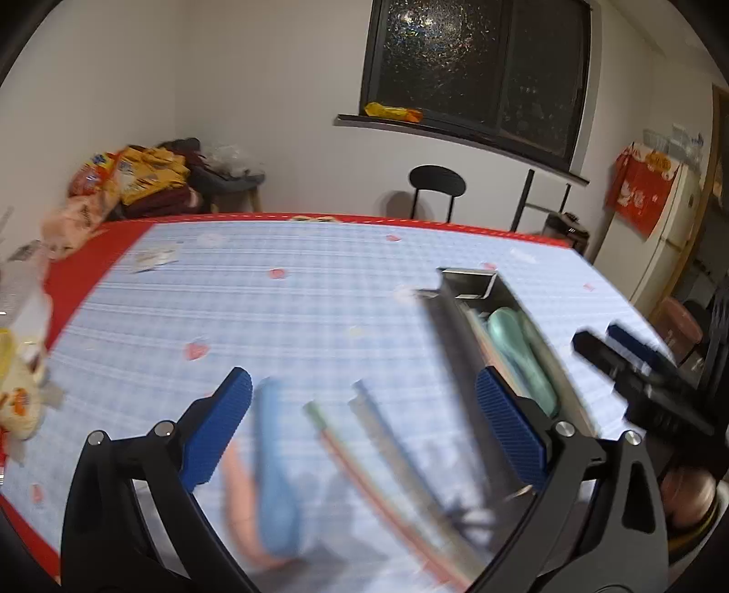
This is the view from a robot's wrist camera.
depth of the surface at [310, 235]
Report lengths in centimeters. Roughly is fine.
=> 47 cm
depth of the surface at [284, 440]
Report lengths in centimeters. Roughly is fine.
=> 19 cm
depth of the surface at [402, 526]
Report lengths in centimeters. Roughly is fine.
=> 14 cm
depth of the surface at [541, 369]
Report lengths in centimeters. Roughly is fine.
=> 25 cm
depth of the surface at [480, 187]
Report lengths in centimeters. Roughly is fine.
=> 129 cm
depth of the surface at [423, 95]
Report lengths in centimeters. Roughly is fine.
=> 109 cm
